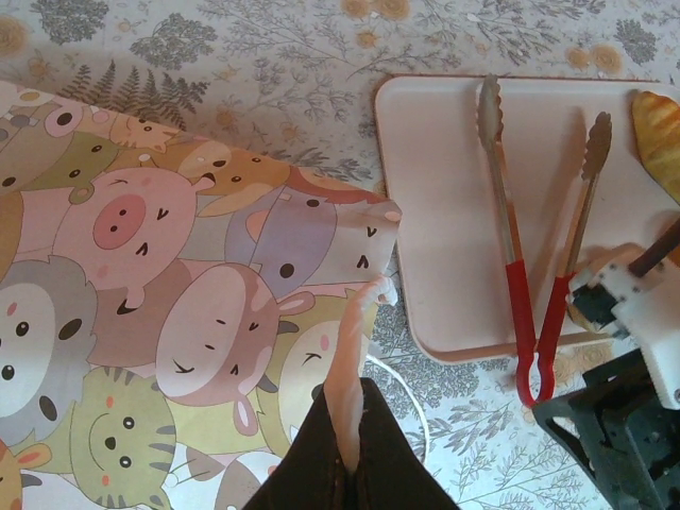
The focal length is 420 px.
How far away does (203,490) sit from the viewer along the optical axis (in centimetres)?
15.5

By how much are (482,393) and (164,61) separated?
40.2cm

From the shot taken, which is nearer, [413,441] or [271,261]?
[271,261]

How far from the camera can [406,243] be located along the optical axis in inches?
14.47

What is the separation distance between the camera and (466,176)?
39.6cm

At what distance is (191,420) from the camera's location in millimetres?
155

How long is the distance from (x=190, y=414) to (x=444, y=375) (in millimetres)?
245

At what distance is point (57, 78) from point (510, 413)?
475 mm

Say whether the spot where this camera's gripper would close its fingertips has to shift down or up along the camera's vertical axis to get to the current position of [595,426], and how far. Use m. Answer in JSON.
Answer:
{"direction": "down", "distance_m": 0.055}

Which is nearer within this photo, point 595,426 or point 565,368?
point 595,426

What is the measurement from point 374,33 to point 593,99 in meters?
0.253

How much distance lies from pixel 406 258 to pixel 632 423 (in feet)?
0.669

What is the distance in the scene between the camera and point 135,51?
0.361 metres

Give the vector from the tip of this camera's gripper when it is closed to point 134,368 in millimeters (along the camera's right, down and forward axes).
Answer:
(-81, 11, 62)

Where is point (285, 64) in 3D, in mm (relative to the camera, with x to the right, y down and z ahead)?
(-52, -178, 388)

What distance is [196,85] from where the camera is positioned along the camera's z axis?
1.198ft

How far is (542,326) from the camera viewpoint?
365mm

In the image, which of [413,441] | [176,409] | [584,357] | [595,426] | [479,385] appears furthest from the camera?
[584,357]

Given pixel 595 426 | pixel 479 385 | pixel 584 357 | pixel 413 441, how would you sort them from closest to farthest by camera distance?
1. pixel 595 426
2. pixel 413 441
3. pixel 479 385
4. pixel 584 357

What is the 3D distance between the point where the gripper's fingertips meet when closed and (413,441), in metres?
0.268

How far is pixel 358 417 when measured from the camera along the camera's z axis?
0.231 feet

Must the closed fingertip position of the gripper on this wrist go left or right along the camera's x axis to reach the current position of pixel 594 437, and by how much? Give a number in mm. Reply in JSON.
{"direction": "right", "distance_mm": 130}

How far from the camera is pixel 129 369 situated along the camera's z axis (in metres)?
0.157

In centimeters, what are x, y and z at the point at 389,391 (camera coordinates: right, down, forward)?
(4.0, 11.2, 33.7)

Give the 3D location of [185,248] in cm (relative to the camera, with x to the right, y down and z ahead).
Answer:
(-6.6, -0.3, 17.6)

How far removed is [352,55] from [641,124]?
0.319m

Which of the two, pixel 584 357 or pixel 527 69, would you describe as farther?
pixel 527 69
